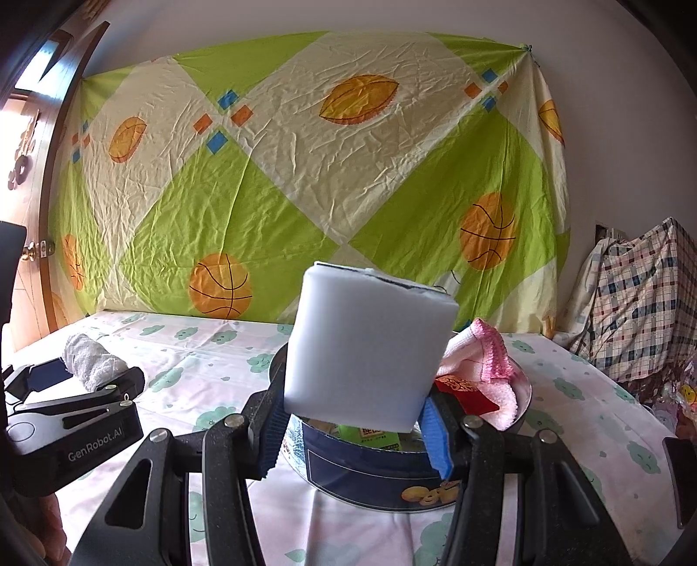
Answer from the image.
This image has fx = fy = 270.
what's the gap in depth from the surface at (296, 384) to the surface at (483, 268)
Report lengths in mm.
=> Compared with the surface at (296, 384), the surface at (483, 268) is farther from the lens by 414 mm.
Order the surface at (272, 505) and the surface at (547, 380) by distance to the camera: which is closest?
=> Measured from the camera, the closer of the surface at (272, 505) and the surface at (547, 380) is the surface at (272, 505).
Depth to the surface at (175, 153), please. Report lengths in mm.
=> From where the picture was taken, the surface at (175, 153) is about 411 mm away.
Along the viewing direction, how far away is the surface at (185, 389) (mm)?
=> The distance from the camera to the surface at (185, 389) is 287 mm.
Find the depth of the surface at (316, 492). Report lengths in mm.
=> The range from the camera to the surface at (316, 492) is 171 mm.
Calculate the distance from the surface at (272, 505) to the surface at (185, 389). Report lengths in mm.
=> Going straight from the surface at (272, 505) to the surface at (185, 389) covers 210 mm.
